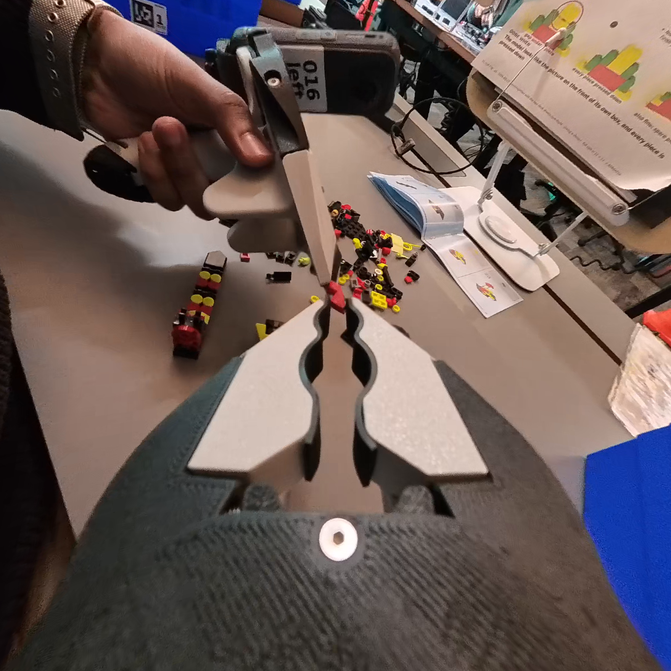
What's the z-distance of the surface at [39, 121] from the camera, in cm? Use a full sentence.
The surface at [39, 121] lies at roughly 20.2 cm from the camera.
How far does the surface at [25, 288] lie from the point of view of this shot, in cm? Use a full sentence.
The surface at [25, 288] appears at a camera distance of 19.7 cm.
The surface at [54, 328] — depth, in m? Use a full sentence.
The range from the camera to the surface at [54, 328] is 0.191 m.
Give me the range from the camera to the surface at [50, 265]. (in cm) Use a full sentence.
From the lens, the surface at [50, 265] is about 20.9 cm away.
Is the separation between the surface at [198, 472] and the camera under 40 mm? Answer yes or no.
No.
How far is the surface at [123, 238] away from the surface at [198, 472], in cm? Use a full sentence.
A straight line from the surface at [123, 238] to the surface at [198, 472] would be 24.7 cm long.
